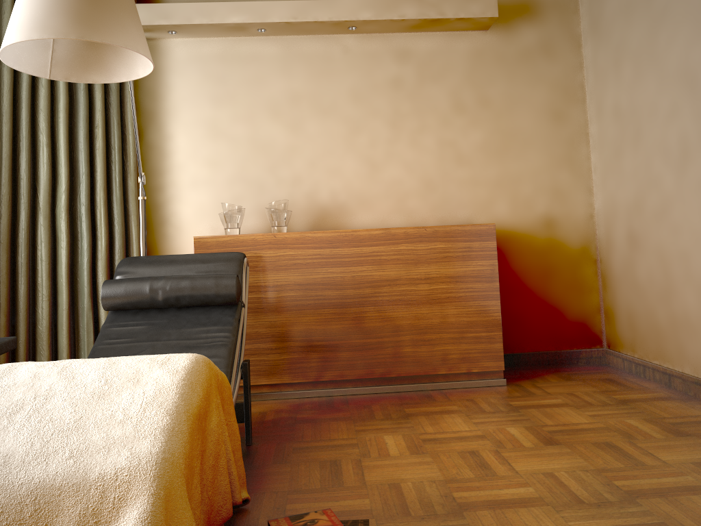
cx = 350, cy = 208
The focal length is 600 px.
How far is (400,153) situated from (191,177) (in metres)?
1.32

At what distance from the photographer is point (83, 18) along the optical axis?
1752 mm

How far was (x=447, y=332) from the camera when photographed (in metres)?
3.33

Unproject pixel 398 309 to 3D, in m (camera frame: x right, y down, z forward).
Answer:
(0.26, 0.56, 3.32)

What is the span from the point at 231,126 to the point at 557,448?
2575mm

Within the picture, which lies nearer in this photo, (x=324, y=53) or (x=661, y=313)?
(x=661, y=313)

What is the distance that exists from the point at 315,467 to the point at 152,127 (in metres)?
2.40

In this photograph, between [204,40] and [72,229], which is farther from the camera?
[204,40]

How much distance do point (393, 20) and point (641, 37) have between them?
139cm

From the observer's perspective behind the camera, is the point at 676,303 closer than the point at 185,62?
Yes

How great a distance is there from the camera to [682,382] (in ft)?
9.89

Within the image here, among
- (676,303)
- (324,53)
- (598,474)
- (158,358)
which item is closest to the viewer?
(158,358)

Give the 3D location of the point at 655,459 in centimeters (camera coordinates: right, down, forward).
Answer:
(106, 88, 211)

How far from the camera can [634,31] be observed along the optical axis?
3.34 meters

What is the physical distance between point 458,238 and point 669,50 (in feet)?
4.66

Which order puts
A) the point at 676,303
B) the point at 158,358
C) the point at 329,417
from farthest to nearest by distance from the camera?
the point at 676,303 → the point at 329,417 → the point at 158,358

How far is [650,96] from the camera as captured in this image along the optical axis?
320 centimetres

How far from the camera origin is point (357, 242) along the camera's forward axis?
131 inches

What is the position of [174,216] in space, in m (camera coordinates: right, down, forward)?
(-1.08, 0.05, 3.73)

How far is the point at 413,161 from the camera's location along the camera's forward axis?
12.6ft

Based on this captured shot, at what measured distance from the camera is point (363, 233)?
3.34 m

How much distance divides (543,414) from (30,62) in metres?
2.51

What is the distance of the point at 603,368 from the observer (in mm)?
3680
